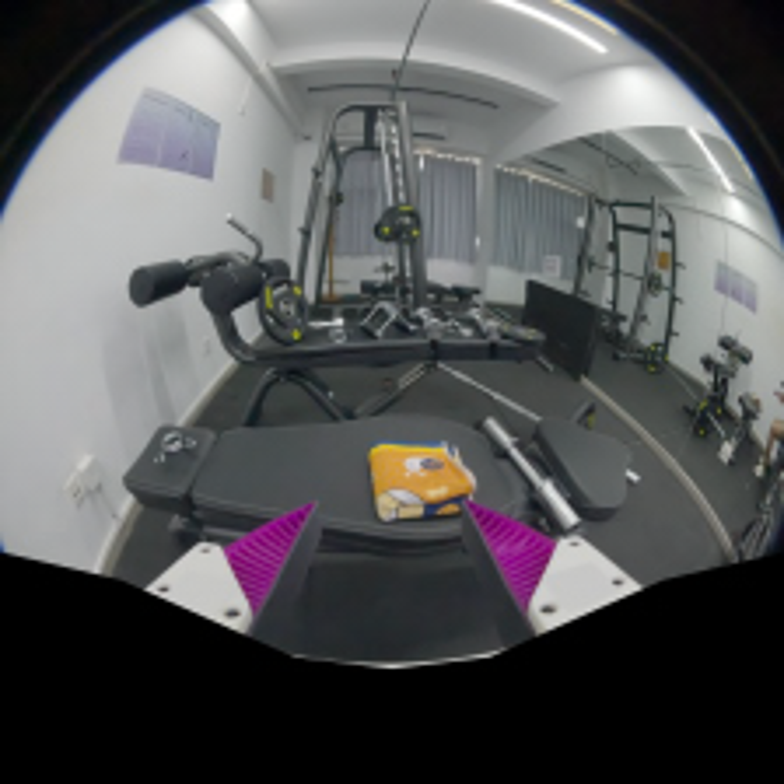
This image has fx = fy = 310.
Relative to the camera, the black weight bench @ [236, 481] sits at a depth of 556 mm.
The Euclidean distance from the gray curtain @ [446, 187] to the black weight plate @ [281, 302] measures 4412 mm.
